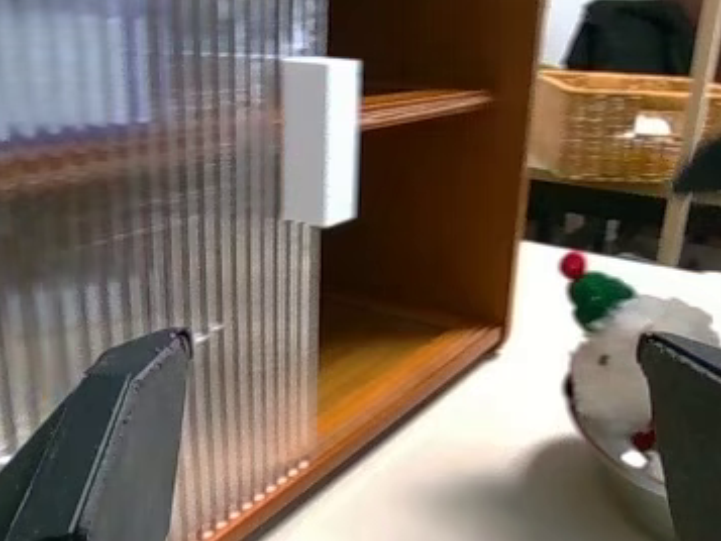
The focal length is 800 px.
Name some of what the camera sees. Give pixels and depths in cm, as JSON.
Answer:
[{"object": "white door handle", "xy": [318, 140], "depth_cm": 29.0}]

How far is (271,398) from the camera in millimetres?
328

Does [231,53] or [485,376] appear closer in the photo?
[231,53]

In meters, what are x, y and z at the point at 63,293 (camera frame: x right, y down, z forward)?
(-0.087, 0.007, 0.232)

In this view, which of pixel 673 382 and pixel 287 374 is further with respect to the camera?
pixel 287 374

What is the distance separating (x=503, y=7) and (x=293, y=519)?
0.31 m

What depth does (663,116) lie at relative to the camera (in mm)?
1057

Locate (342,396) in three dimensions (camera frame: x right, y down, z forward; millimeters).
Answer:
(-10, 66, 413)

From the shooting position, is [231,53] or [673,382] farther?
[231,53]

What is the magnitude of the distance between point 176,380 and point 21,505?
3.4cm

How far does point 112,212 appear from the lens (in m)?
0.24

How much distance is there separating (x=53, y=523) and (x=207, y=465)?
24.1 cm

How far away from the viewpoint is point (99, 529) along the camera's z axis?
0.229 feet

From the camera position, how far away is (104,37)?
232 mm

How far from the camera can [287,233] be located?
12.50 inches

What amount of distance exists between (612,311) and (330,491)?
0.482 feet

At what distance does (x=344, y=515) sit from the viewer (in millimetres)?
333

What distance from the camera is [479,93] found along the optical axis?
45.7cm
